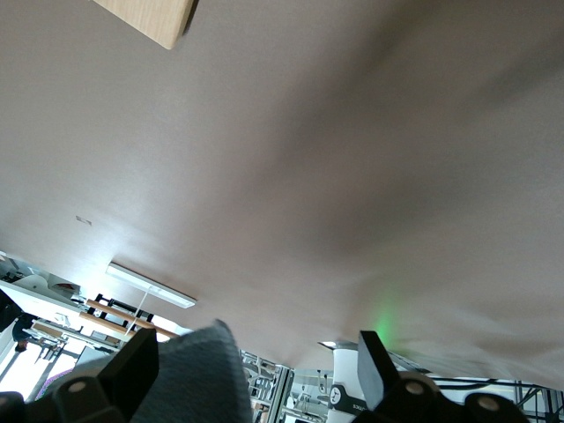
- Which way in the onboard image, up or down, gets the tool pointing at the cloth at pixel column 198, row 383?
- Down
- Would lining up on the cloth at pixel column 198, row 383 mean heading right?
- No
- What is the distance between the camera and the cloth at pixel column 198, row 383?
- 16.1cm
